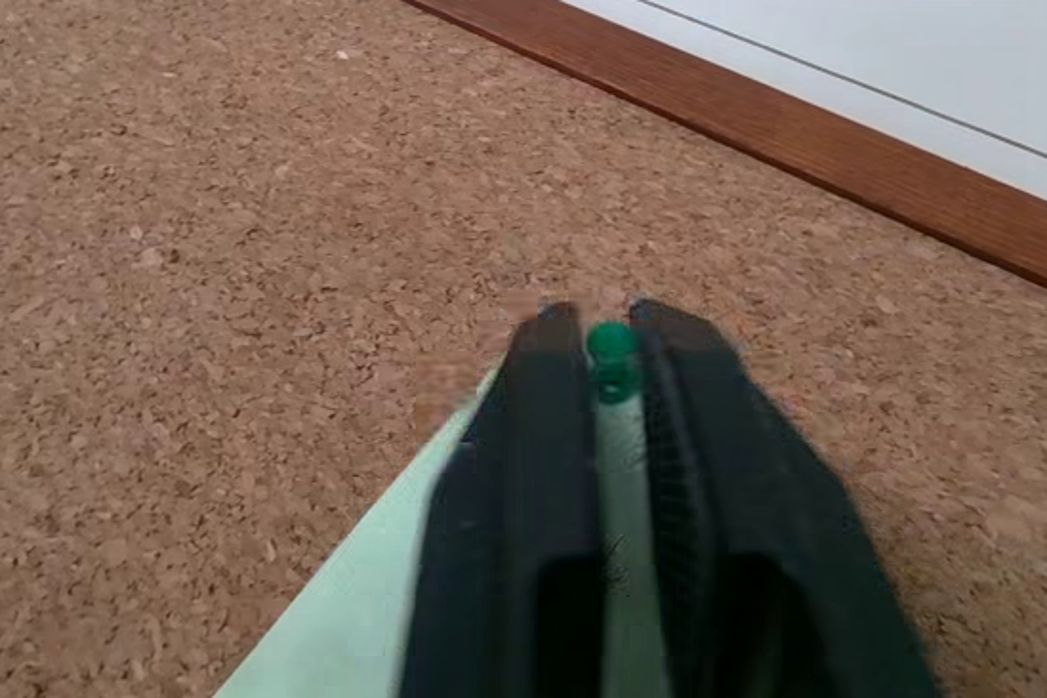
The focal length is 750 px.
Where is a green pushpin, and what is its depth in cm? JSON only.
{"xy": [613, 355], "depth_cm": 9.6}
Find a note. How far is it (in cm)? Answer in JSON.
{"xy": [355, 613], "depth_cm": 9.1}
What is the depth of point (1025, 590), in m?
0.094
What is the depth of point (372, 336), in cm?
11.6
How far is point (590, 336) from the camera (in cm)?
9.8
